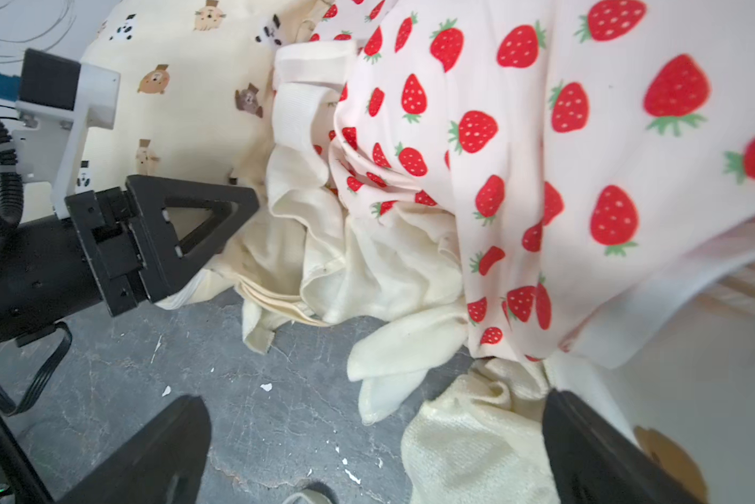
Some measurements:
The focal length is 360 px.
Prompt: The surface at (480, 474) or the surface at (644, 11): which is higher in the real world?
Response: The surface at (644, 11) is higher.

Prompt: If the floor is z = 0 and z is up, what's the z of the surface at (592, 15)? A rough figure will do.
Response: It's 6 inches up.

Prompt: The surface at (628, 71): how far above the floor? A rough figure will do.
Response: Its height is 6 inches.

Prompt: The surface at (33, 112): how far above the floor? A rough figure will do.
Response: Its height is 8 inches.

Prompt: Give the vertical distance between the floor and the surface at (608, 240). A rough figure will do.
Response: Its height is 6 inches.

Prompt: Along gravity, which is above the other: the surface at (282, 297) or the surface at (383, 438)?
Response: It's the surface at (282, 297).

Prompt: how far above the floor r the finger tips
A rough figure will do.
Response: The drop is 7 inches.

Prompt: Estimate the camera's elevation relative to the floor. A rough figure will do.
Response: The camera is at 11 inches.

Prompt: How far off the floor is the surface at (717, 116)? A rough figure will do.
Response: It's 7 inches up.

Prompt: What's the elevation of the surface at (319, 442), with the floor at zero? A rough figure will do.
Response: Its height is 0 inches.

